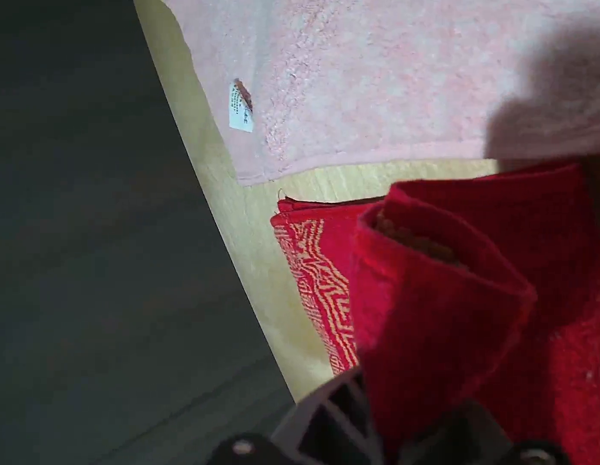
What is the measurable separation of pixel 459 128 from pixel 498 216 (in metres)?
0.045

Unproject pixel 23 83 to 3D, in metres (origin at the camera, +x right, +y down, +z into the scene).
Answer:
(-0.536, -0.284, 0.805)

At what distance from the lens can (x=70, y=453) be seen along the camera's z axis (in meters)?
0.918

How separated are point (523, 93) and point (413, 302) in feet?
0.244

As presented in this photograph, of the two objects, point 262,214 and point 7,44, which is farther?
point 7,44

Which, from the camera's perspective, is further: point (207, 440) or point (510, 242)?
point (207, 440)

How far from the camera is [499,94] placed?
0.118 m

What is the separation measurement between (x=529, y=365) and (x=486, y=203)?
5.4 cm

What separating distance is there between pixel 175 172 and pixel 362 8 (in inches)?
34.78

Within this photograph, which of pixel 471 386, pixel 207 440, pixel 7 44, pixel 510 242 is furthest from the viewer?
pixel 207 440

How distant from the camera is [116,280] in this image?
3.107ft

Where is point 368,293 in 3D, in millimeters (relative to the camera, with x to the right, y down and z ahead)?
(14, 13, 91)

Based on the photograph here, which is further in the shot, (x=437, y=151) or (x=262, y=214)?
(x=262, y=214)

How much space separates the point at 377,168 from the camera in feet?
0.637

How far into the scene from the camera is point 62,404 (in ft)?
2.986

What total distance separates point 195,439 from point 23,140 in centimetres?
77.5

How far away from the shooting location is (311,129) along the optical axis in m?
0.221

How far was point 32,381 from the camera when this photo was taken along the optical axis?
2.882ft

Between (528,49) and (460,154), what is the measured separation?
0.148ft

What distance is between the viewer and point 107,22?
0.860 m

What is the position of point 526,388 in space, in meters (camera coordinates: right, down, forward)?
(0.069, 0.049, 0.116)

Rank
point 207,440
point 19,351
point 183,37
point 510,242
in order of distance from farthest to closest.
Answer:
point 207,440 → point 19,351 → point 183,37 → point 510,242

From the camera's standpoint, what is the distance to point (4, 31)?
769 mm
